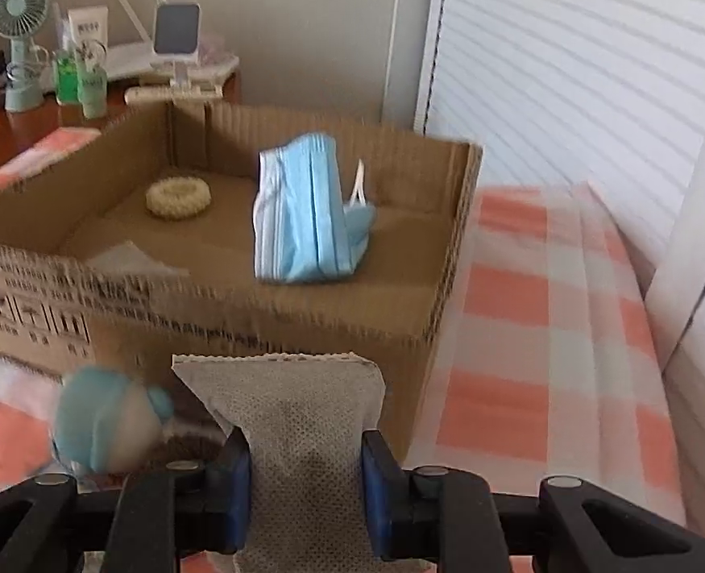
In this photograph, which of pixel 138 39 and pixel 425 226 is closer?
pixel 425 226

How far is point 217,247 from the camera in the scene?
1.248 ft

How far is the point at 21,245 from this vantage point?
12.79 inches

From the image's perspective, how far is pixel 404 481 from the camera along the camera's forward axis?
4.01 inches

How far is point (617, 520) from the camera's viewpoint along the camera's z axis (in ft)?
0.258

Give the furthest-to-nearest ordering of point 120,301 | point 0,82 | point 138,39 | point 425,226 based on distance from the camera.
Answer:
point 138,39 → point 0,82 → point 425,226 → point 120,301

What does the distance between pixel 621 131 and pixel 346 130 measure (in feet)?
0.861

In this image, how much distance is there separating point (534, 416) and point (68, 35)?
789mm

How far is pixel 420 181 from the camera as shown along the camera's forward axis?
0.447m

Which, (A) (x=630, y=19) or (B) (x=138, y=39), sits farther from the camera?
(B) (x=138, y=39)

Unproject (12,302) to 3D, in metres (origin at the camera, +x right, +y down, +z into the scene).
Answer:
(-0.168, 0.007, 0.264)

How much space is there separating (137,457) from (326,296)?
14.7 centimetres

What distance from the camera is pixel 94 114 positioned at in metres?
0.751

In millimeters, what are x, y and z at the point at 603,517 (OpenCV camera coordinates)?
(39, 35, 81)

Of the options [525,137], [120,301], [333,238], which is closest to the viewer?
[120,301]

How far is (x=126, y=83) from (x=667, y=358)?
0.826 m

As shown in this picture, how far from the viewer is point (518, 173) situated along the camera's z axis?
72.0 cm

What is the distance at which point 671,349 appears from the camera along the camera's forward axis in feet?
1.276

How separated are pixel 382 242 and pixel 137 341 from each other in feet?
0.656

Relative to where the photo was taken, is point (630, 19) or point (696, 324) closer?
point (696, 324)

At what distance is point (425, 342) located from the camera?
0.222 meters

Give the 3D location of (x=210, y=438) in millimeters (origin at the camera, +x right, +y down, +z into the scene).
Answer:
(-62, 67, 252)

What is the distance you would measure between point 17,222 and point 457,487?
31.9 centimetres
